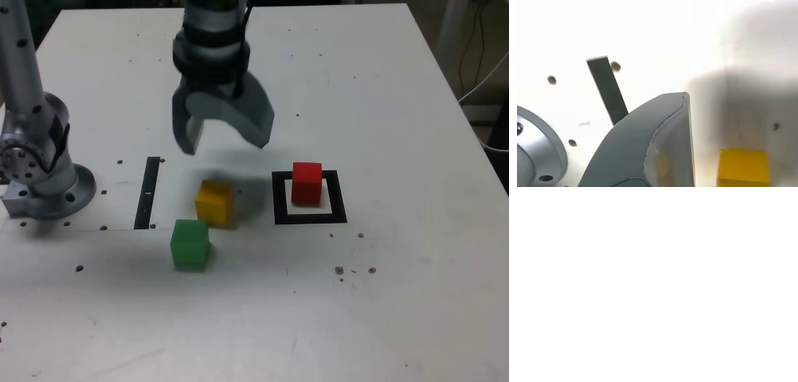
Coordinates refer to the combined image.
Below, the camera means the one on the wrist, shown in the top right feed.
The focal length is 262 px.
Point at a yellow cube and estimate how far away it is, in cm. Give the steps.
Location: (743, 173)
Edge pixels: (717, 172), (770, 177)
Apparent size = sqrt((770 - 717)**2 + (177 - 172)**2) = 53 px
True size ~ 3.9 cm
Depth = focal length * true size / apparent size = 262 * 3.9 / 53 = 19.3 cm
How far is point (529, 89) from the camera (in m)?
0.239
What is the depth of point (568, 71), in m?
0.222
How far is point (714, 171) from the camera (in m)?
0.247
